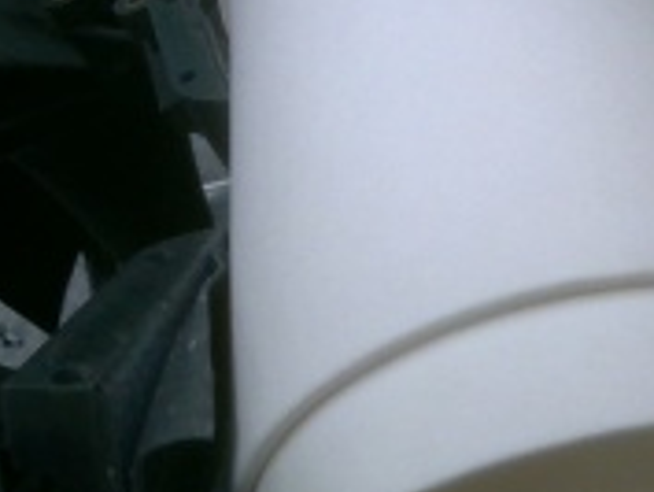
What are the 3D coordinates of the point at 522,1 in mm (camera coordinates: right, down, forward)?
(18, -23, 73)

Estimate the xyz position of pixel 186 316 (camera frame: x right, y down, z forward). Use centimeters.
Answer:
(-1.4, 0.7, 8.3)

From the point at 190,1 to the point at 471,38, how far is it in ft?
0.328

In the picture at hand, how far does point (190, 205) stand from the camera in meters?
0.487

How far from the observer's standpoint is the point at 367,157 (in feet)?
0.215

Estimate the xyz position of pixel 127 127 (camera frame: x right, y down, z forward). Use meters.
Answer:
(-0.102, -0.062, 0.436)

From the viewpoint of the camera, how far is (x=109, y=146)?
447mm

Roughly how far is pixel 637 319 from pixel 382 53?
3.4cm

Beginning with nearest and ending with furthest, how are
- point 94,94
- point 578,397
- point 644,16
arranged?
point 578,397 → point 644,16 → point 94,94

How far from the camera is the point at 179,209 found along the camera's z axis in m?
0.486

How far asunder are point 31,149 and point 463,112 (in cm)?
41.1

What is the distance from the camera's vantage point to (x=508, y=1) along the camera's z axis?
0.238 feet

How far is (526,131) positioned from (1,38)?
335 millimetres

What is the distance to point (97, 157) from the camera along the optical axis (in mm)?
453

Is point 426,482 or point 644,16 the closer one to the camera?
point 426,482

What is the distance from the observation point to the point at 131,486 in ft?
0.226

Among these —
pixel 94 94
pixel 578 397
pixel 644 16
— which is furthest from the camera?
pixel 94 94

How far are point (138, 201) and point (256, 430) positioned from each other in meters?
0.428

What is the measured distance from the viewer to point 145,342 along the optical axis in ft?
0.249

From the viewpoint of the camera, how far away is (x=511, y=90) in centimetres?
6.5

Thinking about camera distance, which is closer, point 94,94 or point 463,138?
point 463,138

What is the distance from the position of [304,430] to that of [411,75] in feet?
0.100
